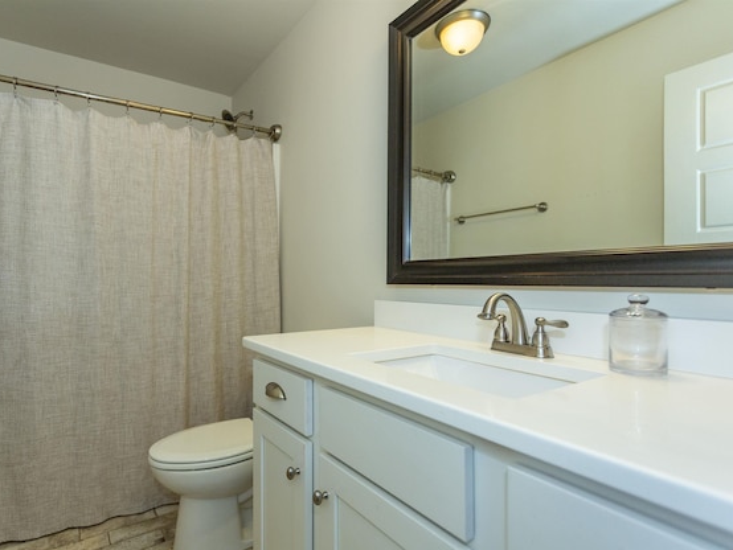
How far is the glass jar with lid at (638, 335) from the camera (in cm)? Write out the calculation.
Edge pixels: (638, 293), (638, 375)
True span ≈ 15.4 cm
Span in pixels = 375 - 293 = 82 px
Focal length ≈ 380 px
Depth = focal length · true span / span in pixels = 380 · 15.4 / 82 = 71.4 cm
